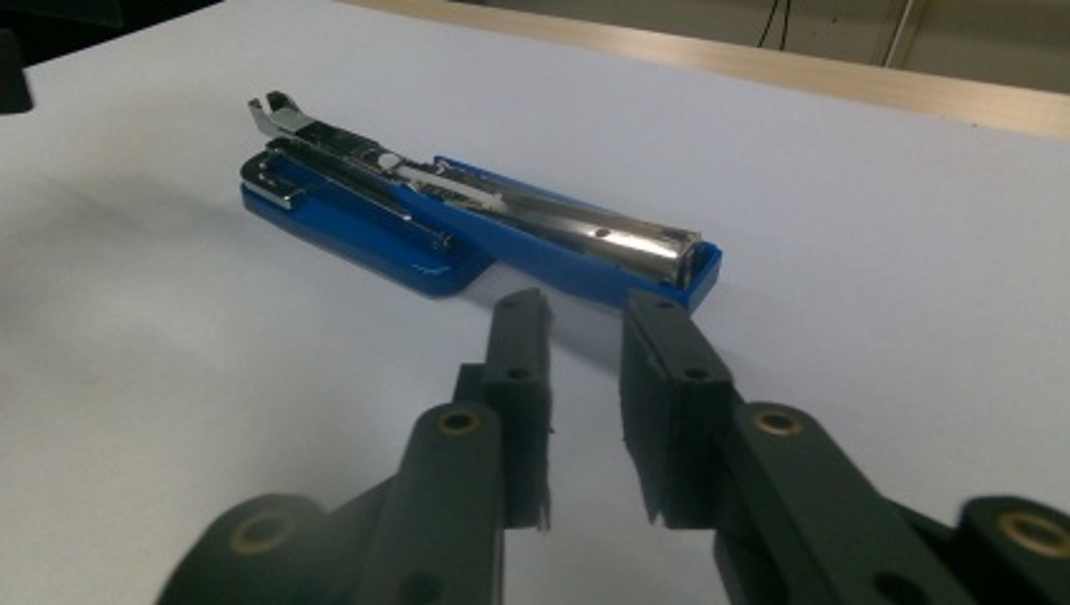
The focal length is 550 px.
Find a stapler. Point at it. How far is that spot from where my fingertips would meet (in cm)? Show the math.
Where the fingertips would meet: pixel (577, 333), depth ≈ 11.2 cm
Stapler: pixel (483, 233), depth ≈ 17.8 cm
Ahead = object depth - fingertip depth = 17.8 - 11.2 = 6.6 cm
Right of the fingertips ≈ -2.5 cm
Down from the fingertips ≈ -2.9 cm
Total distance = √(ahead² + right² + down²) = √(6.6² + (-2.5)² + (-2.9)²) = 7.6 cm
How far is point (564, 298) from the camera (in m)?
0.19
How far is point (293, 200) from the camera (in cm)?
22.6
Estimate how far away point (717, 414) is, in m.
0.07
